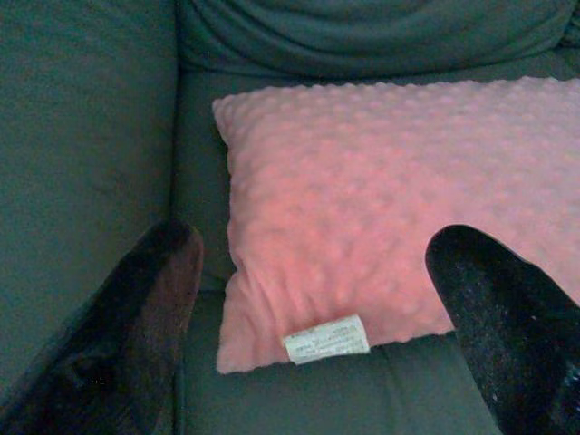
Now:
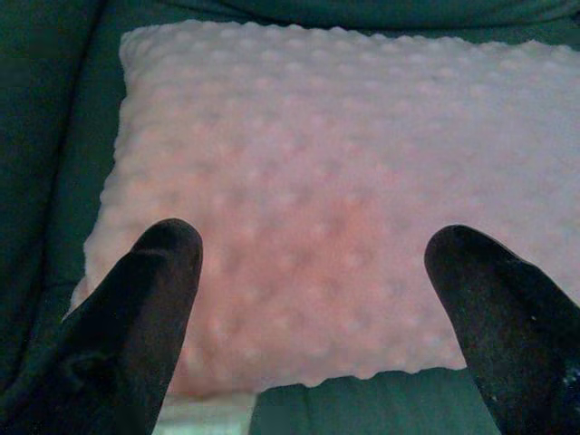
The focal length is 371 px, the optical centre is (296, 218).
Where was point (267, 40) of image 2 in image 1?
[334, 97]
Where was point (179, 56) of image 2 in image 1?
[275, 114]
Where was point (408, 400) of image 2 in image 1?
hidden
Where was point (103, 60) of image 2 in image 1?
[194, 121]
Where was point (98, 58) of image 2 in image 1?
[190, 120]
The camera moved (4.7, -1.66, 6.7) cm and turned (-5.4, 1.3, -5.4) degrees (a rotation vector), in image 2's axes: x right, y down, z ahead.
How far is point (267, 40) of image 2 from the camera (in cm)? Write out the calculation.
Match in image 1: (334, 97)
Lens distortion: small
Without the rotation = (334, 97) rotated by (5.4, -1.3, 5.4) degrees = (340, 61)
Disparity in x = 340 - 267 = 73 px
Pixels from centre = 340 - 296 = 44 px
Depth = (focal length × move right - pixels from centre × move ahead) / disparity = (371 × 4.7 - 44 × 6.7) / 73 = (1743.7 - 294.8) / 73 = 1448.9 / 73 = 19.8 cm
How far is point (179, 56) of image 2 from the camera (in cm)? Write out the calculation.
Match in image 1: (275, 114)
Lens distortion: small
Without the rotation = (275, 114) rotated by (5.4, -1.3, 5.4) degrees = (278, 73)
Disparity in x = 278 - 179 = 99 px
Pixels from centre = 278 - 296 = -18 px
Depth = (focal length × move right - pixels from centre × move ahead) / disparity = (371 × 4.7 - (-18) × 6.7) / 99 = (1743.7 - (-120.6)) / 99 = 1864.3 / 99 = 18.8 cm
